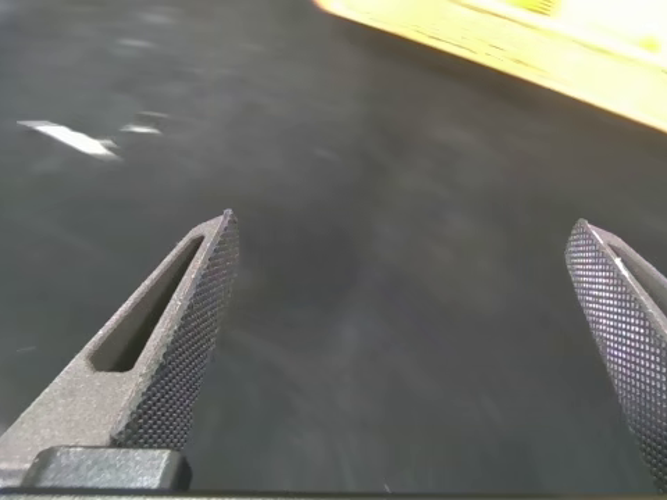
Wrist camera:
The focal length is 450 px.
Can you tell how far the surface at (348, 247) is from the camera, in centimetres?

~37.0 cm

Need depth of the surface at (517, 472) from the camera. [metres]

~0.298 m

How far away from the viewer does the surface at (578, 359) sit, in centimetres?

~31.5 cm

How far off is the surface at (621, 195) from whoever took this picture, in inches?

~13.7 in

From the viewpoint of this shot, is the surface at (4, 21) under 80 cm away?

yes

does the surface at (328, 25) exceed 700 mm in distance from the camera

no

